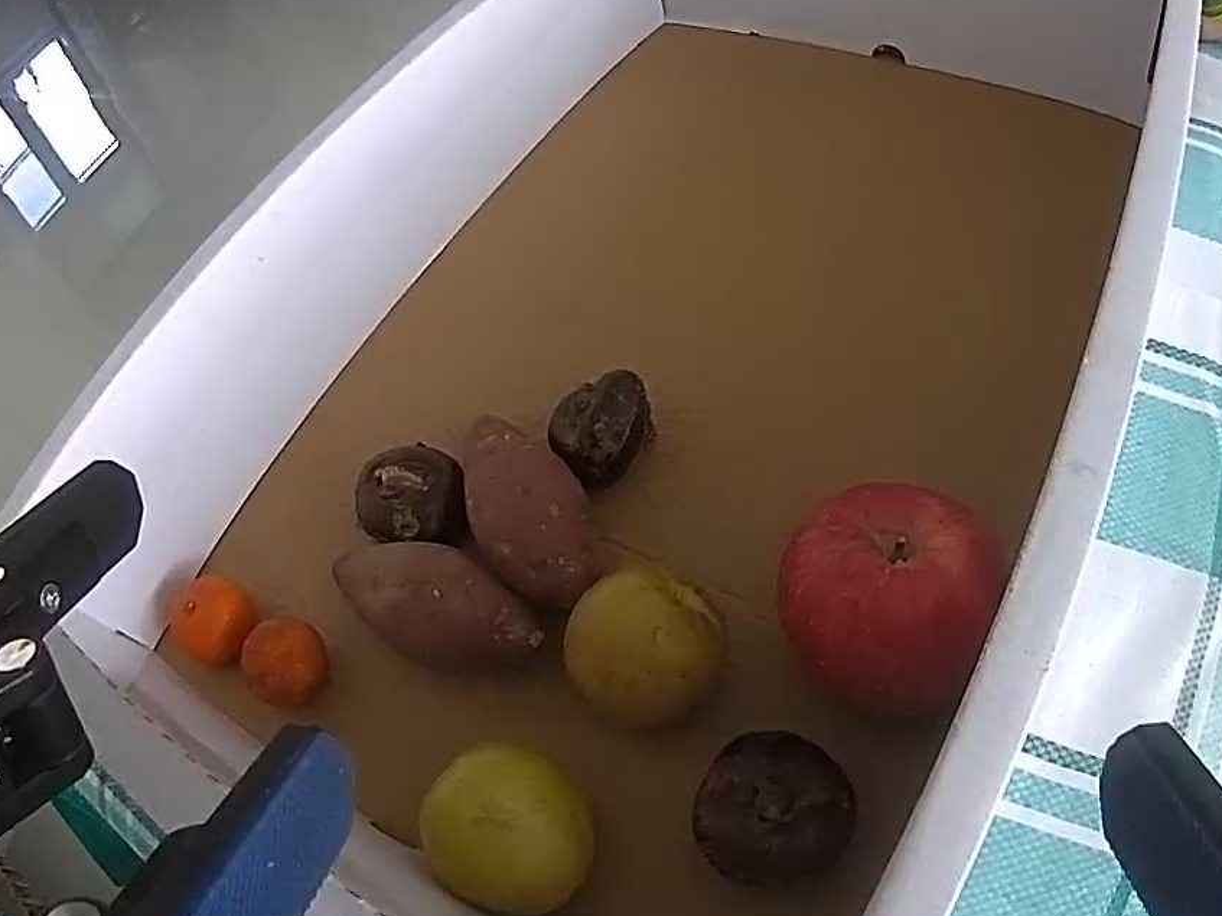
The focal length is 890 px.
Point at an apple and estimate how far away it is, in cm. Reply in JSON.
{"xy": [889, 579], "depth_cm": 23.6}
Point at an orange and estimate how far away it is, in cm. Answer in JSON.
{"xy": [287, 664], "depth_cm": 27.7}
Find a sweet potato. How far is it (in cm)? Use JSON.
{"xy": [423, 599], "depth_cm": 26.9}
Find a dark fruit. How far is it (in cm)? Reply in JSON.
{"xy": [776, 807], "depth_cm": 23.5}
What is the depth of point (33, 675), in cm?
8.4
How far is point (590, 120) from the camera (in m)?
0.44
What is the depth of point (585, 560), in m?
0.28
